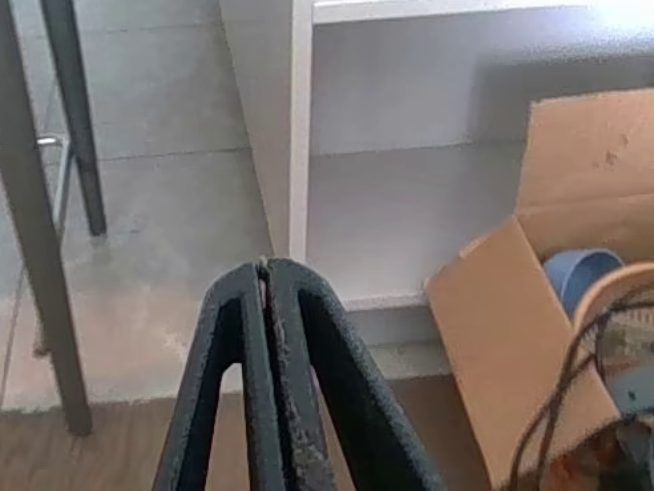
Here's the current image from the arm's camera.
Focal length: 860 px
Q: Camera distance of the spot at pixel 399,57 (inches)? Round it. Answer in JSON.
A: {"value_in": 47}
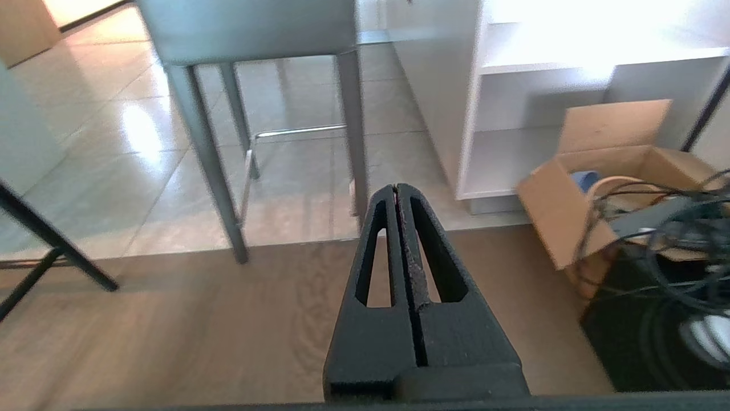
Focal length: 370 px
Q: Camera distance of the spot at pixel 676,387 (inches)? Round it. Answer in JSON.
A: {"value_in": 21}
